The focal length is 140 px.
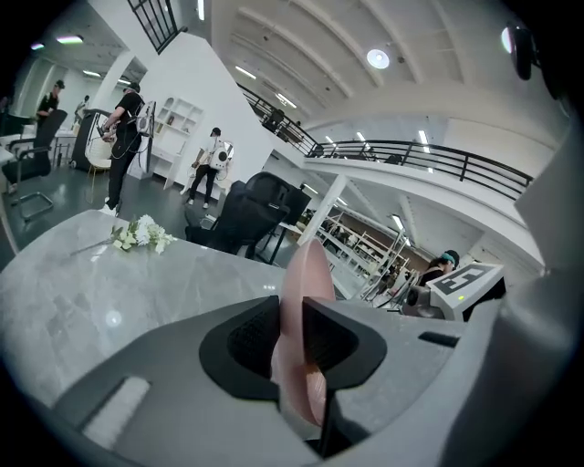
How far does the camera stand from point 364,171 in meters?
3.024

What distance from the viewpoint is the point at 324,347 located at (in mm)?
71

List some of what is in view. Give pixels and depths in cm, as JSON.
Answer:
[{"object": "plate", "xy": [292, 328], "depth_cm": 9.2}]

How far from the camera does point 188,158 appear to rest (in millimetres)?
2465

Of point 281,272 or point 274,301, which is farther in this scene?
point 281,272

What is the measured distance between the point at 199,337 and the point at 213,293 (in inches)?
16.77

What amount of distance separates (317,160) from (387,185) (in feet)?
8.819

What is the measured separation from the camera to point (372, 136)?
136.37 inches

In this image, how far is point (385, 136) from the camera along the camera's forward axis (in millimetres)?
3128

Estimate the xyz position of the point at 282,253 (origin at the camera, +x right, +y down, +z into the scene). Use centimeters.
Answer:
(-16.8, 48.8, 293.9)

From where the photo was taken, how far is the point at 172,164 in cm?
220.5

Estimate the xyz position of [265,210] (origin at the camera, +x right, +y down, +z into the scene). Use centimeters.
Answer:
(-15.0, -12.6, 84.0)

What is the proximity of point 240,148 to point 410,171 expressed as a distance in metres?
3.740

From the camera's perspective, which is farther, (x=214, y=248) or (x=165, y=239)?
(x=214, y=248)

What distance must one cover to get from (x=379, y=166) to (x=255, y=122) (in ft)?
10.104

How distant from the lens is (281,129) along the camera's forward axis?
4396mm

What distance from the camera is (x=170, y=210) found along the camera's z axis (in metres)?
1.846

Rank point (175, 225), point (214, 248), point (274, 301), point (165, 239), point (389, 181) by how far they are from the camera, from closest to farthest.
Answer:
point (274, 301) < point (165, 239) < point (214, 248) < point (175, 225) < point (389, 181)
